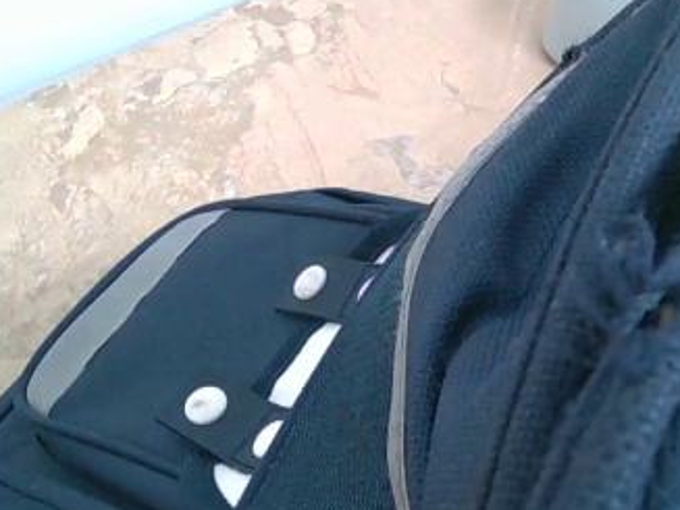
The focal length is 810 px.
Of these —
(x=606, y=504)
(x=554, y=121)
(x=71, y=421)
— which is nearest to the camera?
(x=606, y=504)

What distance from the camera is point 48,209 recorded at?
50.0cm

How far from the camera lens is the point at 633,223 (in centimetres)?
6.4

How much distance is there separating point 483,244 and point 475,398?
0.018 m

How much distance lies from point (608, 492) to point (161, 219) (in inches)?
18.17

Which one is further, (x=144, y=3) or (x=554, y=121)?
(x=144, y=3)

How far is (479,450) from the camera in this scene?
0.071 metres

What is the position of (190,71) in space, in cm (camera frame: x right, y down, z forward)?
(-10.3, -12.7, 59.9)

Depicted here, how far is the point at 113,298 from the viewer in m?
0.335

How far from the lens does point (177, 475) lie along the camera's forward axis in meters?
0.284

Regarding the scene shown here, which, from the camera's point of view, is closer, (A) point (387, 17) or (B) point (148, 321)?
(B) point (148, 321)

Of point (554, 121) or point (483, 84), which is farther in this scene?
point (483, 84)

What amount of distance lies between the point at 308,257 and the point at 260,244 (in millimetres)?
25

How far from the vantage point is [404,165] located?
1.771ft

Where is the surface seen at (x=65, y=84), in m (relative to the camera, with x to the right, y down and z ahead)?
(-0.182, -0.113, 0.583)

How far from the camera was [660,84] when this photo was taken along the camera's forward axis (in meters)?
0.072

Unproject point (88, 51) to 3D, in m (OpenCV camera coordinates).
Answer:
(-0.188, -0.153, 0.658)

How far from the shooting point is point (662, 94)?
2.77 inches

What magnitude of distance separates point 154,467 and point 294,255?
0.101 m

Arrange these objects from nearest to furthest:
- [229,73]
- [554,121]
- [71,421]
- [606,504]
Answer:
[606,504] → [554,121] → [71,421] → [229,73]

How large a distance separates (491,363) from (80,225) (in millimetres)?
443

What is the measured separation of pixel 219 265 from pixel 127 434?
0.258ft

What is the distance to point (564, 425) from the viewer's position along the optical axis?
0.060 m
